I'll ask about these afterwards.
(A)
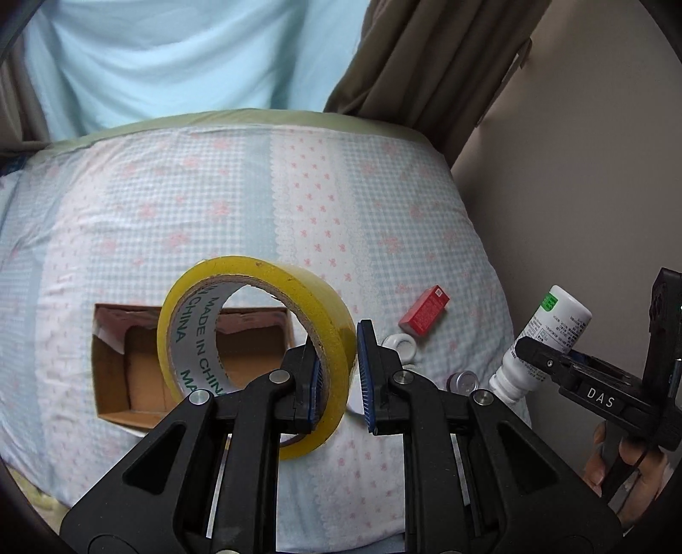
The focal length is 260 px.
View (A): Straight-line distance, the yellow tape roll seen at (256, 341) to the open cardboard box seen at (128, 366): 9.7 inches.
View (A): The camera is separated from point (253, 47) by 23.1 inches.
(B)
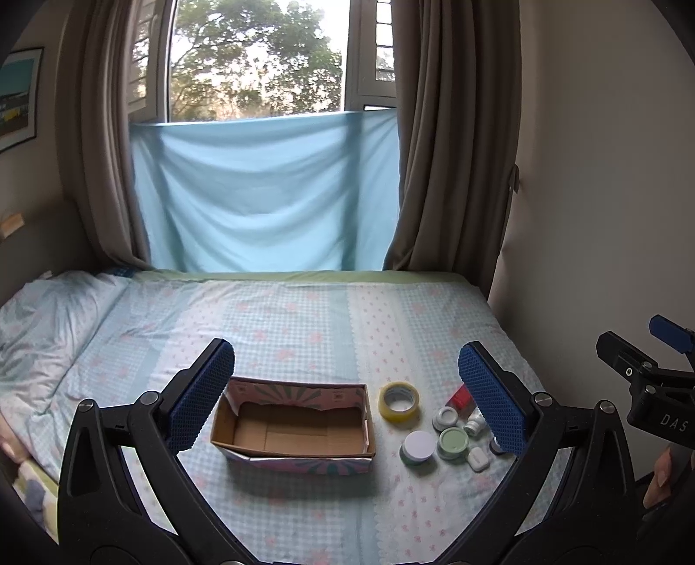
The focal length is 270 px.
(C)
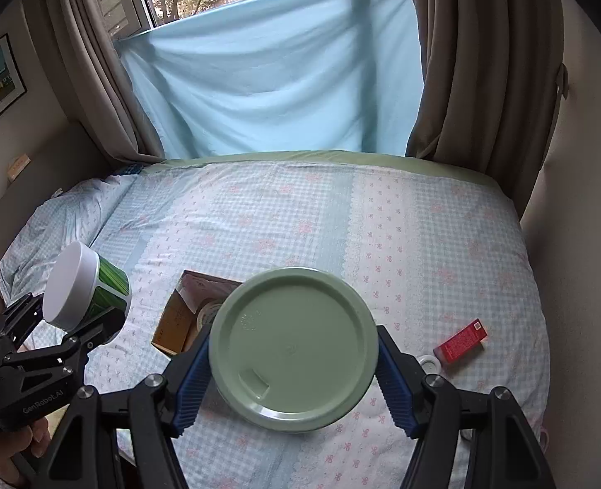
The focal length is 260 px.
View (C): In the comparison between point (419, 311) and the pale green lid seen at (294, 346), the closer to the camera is the pale green lid seen at (294, 346).
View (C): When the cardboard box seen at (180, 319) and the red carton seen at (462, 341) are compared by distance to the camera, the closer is the red carton.
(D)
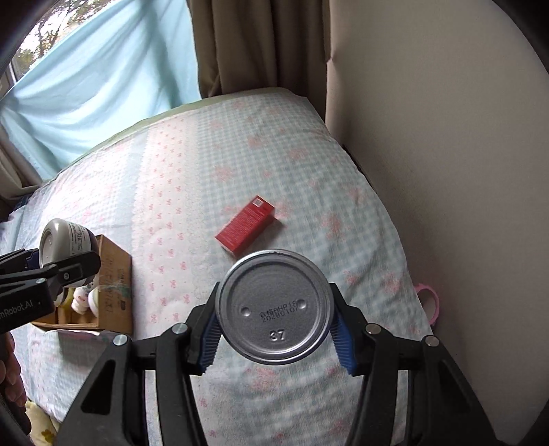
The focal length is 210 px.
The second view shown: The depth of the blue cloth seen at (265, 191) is 42.6 inches.
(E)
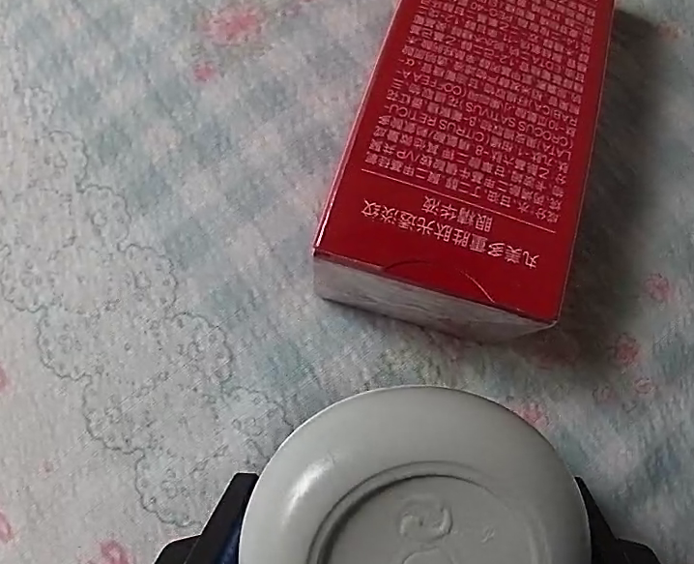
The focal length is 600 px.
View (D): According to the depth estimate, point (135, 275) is 13.6 inches from the camera.
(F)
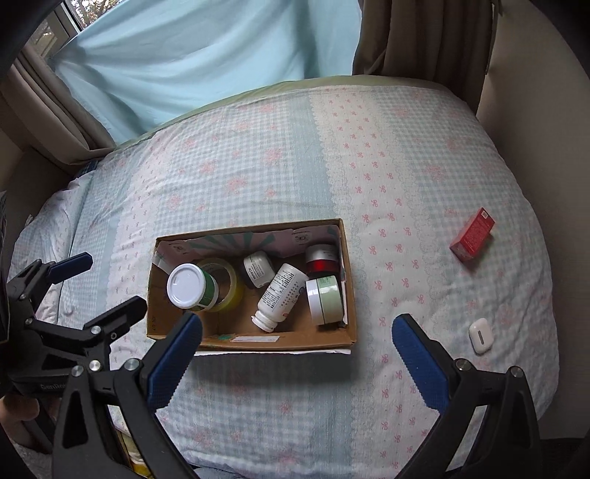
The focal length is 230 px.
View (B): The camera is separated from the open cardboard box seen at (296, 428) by 20.3 inches.
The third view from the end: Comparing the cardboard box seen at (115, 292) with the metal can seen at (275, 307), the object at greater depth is the cardboard box.
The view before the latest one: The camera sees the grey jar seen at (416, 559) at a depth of 2.9 inches.
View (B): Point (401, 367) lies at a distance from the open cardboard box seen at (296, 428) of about 12.7 inches.
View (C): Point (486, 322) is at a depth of 15.9 inches.
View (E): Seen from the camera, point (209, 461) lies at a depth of 4.7 inches.
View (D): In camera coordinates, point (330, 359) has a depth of 10.3 inches.
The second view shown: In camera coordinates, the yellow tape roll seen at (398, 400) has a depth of 23.2 inches.
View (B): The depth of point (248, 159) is 39.8 inches.
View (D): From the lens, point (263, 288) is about 3.4 inches away.
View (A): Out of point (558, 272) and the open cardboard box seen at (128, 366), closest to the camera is the open cardboard box seen at (128, 366).
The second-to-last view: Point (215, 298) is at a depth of 5.0 inches.
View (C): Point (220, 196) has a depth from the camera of 30.5 inches.
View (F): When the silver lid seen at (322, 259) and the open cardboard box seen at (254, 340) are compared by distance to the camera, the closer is the open cardboard box.
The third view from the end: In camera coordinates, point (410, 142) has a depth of 15.3 inches.
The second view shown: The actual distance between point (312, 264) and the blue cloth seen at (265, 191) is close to 16.1 inches.
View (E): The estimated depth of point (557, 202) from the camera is 3.6 inches.
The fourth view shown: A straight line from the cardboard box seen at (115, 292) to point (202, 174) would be 12.2 inches long.
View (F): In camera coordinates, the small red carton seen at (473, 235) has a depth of 11.8 inches.
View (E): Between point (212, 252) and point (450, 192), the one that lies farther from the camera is point (212, 252).
